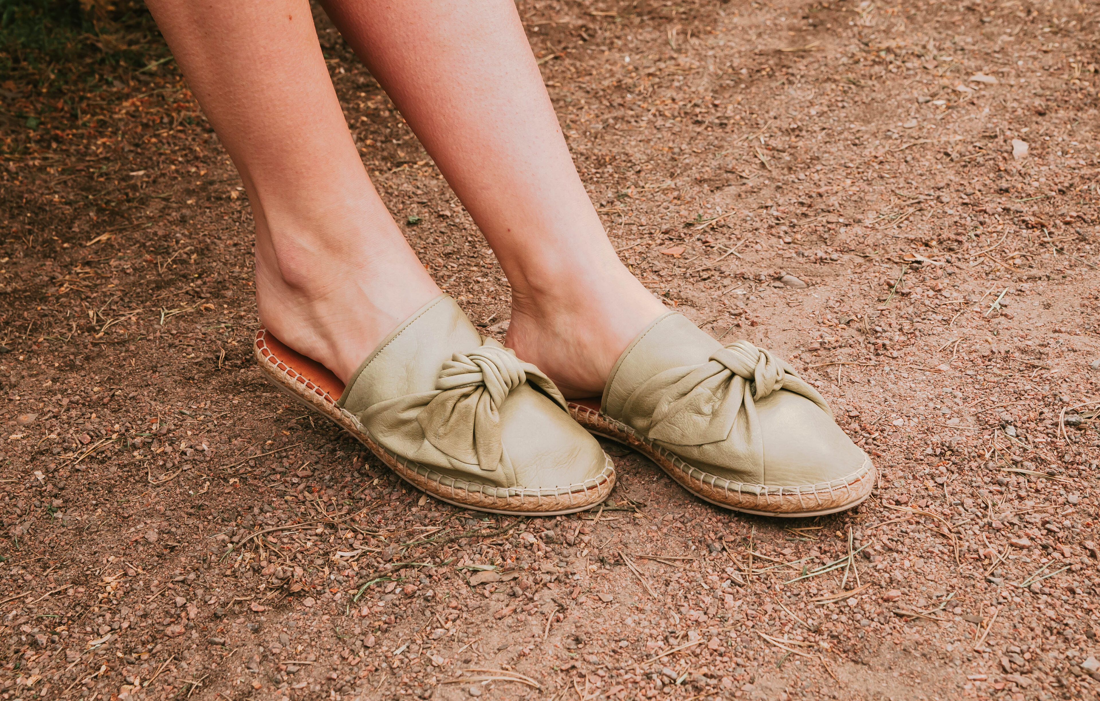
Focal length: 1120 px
Query: Is the jute braided sole at x=408, y=470 more remote from the camera than point x=1054, y=164?
Result: No.
Query: Now find how far point x=1024, y=444 is from the leather bow knot at x=716, y=396. Reply in plain English.
Result: That's roughly 22.1 centimetres.
Query: What's the as-the-crow-flies distance from the jute braided sole at x=408, y=470 to the wrinkled leather upper at x=467, y=407? Reply in plain English.
Result: 7.1 centimetres or so.
Query: Find the distance between point x=795, y=542 and point x=717, y=445. Reply in plain English.
Result: Looks like 7.9 centimetres.
Query: What's the distance to the wrinkled leather upper at x=467, y=407 from the camera position? Reply in plain English.
Result: Estimated at 68.9 centimetres.
